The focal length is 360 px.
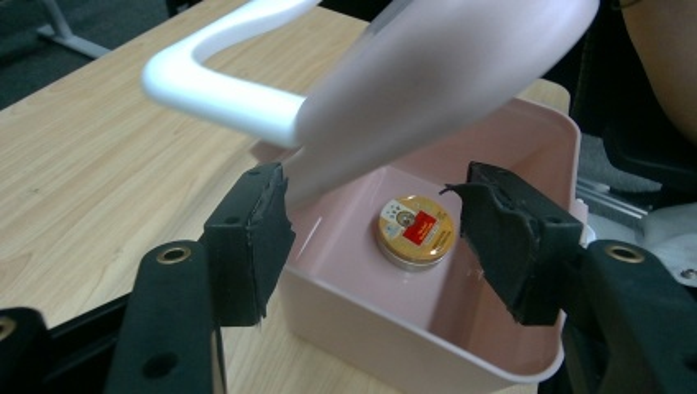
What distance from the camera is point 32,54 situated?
141.6 cm

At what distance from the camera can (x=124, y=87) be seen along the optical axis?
43.6 cm

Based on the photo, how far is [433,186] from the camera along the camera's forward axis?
15.03 inches

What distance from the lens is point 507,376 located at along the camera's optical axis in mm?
163

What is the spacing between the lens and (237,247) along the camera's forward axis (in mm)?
76

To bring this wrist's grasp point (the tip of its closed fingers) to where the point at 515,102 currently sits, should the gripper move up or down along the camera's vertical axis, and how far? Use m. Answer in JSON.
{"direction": "up", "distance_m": 0.073}

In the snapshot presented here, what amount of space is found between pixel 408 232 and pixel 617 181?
145.2cm

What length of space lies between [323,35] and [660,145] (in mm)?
470

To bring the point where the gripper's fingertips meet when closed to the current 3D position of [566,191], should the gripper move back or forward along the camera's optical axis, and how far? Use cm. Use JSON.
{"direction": "forward", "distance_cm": 13.1}

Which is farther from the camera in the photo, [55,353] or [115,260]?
[115,260]

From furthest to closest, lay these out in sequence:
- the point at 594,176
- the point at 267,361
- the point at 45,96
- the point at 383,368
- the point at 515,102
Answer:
the point at 594,176 > the point at 45,96 > the point at 515,102 > the point at 267,361 > the point at 383,368

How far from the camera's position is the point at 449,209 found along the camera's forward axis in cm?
36.5

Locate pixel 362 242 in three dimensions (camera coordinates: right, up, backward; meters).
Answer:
(0.013, -0.042, -0.332)

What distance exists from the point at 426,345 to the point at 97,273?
0.896 feet

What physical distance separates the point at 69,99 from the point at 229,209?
462 mm

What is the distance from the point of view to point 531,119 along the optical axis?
29.2 cm

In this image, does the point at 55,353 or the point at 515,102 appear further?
the point at 515,102

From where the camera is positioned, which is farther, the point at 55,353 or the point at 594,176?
the point at 594,176

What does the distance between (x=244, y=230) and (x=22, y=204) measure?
37.4 centimetres

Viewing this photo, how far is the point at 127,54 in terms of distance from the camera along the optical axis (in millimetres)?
477

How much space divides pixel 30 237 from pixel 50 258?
3.2cm

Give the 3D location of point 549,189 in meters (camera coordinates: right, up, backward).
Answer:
(0.152, 0.006, -0.269)

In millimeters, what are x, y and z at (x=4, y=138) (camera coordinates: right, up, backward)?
(-360, 61, -370)

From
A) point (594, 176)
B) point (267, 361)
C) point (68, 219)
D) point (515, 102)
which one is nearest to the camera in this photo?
point (267, 361)

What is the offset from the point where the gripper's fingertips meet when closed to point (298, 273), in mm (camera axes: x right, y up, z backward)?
(-31, -45, -81)

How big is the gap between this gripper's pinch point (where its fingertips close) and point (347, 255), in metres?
0.222

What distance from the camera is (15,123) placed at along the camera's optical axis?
0.384 m
